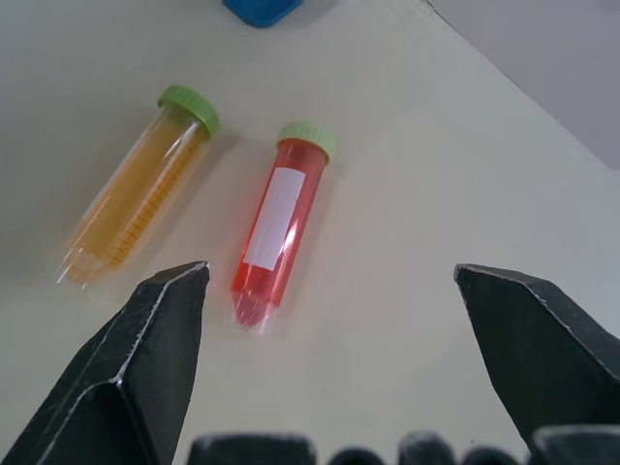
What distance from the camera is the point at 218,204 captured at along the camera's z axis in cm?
22.9

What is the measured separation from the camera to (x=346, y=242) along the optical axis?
24.0 centimetres

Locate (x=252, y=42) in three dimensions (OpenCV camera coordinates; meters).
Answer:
(-0.037, -0.134, 0.268)

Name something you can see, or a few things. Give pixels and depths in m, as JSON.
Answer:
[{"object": "red tube", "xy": [276, 229], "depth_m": 0.207}, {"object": "yellow tube", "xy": [136, 212], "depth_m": 0.198}]

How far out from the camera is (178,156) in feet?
0.693

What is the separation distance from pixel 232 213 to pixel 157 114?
0.070m

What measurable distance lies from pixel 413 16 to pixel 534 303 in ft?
1.012

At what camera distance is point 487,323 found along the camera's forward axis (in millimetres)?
88

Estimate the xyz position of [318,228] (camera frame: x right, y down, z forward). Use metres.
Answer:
(0.008, -0.002, 0.239)

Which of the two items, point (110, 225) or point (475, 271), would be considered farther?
point (110, 225)

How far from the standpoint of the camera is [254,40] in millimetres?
269

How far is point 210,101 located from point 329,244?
12.1 cm

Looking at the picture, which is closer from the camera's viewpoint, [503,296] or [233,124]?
[503,296]

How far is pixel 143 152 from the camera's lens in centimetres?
20.3

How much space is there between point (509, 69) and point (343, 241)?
0.711ft

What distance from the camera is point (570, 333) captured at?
6.3cm

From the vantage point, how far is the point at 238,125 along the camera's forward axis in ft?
0.808

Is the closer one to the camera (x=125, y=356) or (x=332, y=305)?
(x=125, y=356)
